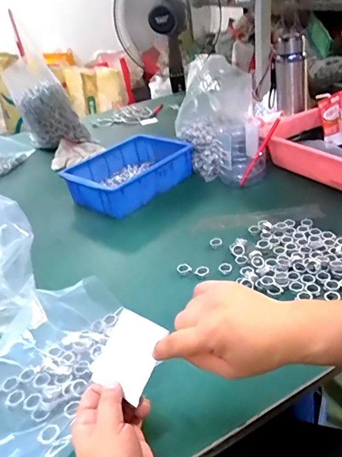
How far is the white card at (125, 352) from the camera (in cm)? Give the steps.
Opposite edges: (142, 316), (106, 387)
Actual size ≈ 7.6 cm
Size in the image = √((142 - 106)² + (387 - 316)²) = 80 px
Focal length ≈ 400 px
Depth = focal length × actual size / size in the image = 400 × 7.6 / 80 = 38.0 cm
